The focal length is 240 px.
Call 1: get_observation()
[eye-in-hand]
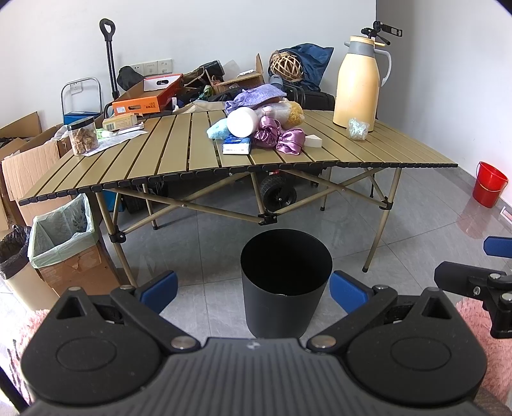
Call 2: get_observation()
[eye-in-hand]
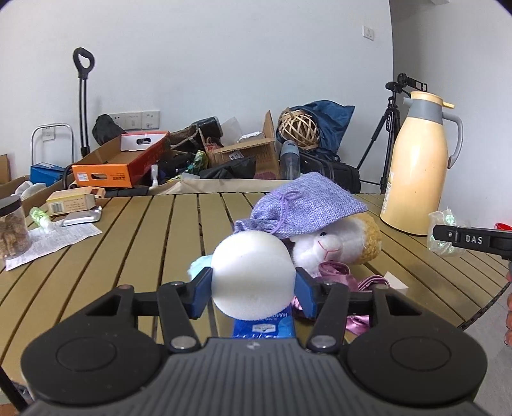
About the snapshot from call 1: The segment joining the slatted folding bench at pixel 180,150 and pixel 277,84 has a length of 28.8 inches.
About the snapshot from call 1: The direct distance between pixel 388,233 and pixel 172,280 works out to 45.2 inches.
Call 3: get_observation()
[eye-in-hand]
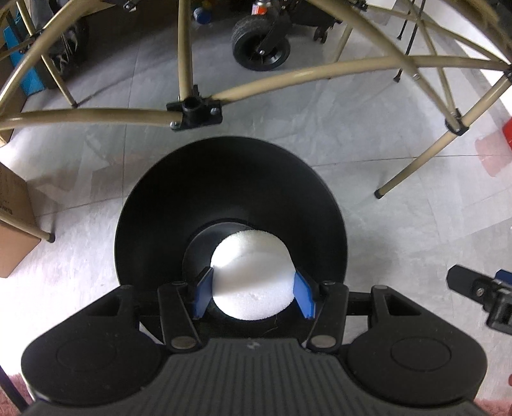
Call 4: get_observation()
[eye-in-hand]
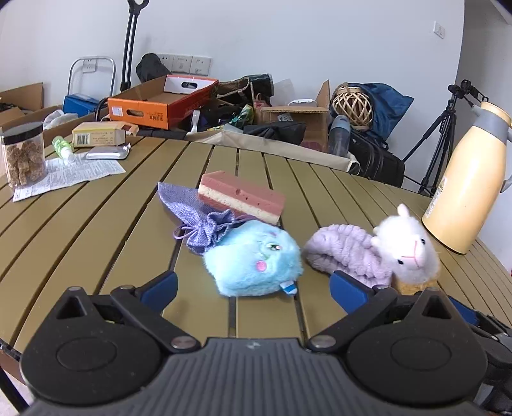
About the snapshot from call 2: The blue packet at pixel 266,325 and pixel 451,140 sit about 100.9 inches from each other.
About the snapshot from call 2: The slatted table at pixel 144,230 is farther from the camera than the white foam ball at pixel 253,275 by 10.4 inches.
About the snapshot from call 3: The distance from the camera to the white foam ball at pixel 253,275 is 5.3 inches.
